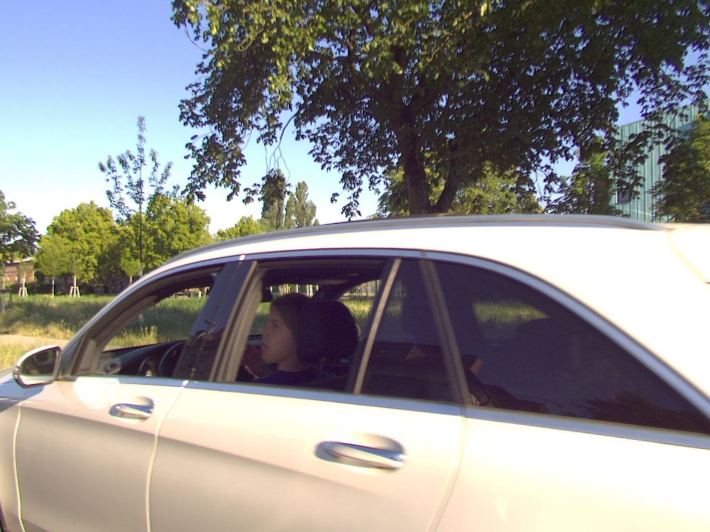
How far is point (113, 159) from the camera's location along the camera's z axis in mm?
16149

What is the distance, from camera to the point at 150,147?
1656 cm

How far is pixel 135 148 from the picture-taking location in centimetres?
1611

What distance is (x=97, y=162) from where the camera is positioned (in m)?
15.8

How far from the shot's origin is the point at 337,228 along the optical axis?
1.91 meters

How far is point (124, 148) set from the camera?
1630 centimetres
